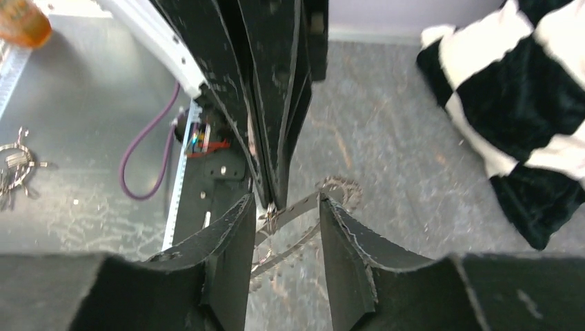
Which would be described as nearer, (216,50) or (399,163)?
(216,50)

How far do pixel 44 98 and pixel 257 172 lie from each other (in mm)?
605

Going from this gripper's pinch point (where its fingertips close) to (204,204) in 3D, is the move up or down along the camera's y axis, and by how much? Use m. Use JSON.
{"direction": "down", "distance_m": 0.045}

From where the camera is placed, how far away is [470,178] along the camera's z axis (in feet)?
1.706

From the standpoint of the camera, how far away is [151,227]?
0.473 m

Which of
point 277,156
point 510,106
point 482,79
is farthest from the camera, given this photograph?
point 482,79

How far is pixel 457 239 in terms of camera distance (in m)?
0.481

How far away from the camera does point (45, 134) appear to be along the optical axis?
525mm

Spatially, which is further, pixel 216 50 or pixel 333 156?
pixel 333 156

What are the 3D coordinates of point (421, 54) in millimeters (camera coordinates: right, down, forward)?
(258, -222, 588)

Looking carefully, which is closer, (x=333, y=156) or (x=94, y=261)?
(x=94, y=261)

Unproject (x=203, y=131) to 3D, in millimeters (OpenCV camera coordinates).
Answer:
(-156, -63, 532)

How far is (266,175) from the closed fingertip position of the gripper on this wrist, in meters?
0.019

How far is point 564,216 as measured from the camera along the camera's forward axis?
47.0 cm

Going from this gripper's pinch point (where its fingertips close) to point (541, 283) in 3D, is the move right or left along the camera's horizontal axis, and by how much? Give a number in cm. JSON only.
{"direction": "right", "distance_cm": 2.9}

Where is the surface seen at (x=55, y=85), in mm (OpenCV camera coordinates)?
(-448, -154, 562)

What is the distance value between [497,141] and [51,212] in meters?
0.712

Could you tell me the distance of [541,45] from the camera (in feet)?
1.336

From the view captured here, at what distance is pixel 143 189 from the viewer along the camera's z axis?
495 millimetres

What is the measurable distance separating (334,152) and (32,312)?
0.513 metres

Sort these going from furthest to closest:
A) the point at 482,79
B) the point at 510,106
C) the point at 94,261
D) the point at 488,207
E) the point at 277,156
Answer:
the point at 488,207 > the point at 482,79 > the point at 510,106 > the point at 277,156 > the point at 94,261

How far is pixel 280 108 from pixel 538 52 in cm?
45.7

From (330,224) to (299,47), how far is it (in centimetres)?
8.2

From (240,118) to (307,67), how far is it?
0.047m

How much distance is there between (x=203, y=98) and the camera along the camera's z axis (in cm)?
40.4

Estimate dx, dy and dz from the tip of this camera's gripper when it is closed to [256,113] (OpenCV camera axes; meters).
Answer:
(-0.015, -0.042, -0.008)

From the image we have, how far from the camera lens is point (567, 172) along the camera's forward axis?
1.441 ft
